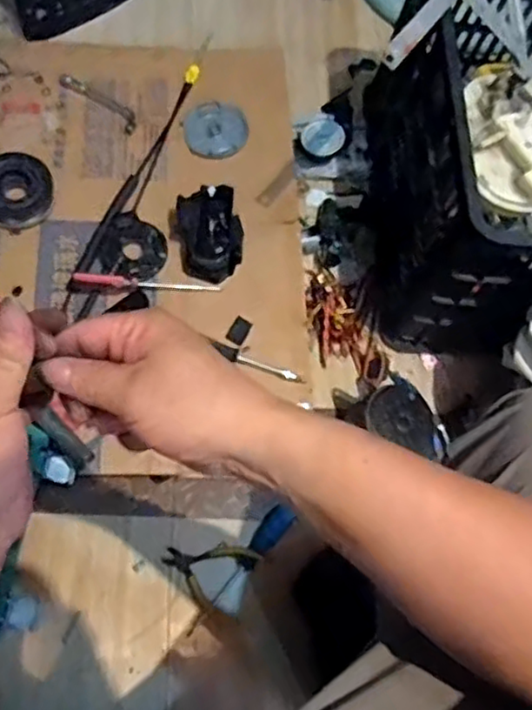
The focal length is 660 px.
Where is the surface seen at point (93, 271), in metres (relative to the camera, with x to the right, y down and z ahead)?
(-0.237, -0.113, 0.897)

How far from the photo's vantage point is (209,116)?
103.5cm

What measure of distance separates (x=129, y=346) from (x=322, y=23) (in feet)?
3.409

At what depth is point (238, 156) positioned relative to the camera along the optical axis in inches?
40.52

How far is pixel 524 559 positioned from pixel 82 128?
0.907 meters

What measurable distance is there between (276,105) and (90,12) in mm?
345

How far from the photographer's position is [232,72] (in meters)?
1.072

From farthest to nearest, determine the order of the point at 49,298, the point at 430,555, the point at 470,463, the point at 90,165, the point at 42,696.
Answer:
the point at 90,165
the point at 49,298
the point at 42,696
the point at 470,463
the point at 430,555

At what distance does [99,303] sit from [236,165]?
31.1cm

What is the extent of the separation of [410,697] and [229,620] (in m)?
0.386

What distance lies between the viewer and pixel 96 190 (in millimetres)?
962

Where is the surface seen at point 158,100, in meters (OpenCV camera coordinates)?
(-0.169, -0.395, 1.045)

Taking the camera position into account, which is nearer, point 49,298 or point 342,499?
point 342,499

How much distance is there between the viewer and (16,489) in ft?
1.026

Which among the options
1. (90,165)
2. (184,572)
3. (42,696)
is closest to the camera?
(42,696)

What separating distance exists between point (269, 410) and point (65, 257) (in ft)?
2.173

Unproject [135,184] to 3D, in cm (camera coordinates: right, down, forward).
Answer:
(-19.0, -24.3, 95.6)

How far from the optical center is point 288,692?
0.734m

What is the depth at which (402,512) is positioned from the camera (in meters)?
0.328

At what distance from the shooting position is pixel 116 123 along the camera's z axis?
3.333 feet

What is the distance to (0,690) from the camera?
2.210 feet

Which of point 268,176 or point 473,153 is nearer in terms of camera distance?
point 473,153

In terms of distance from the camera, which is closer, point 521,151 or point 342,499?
point 342,499
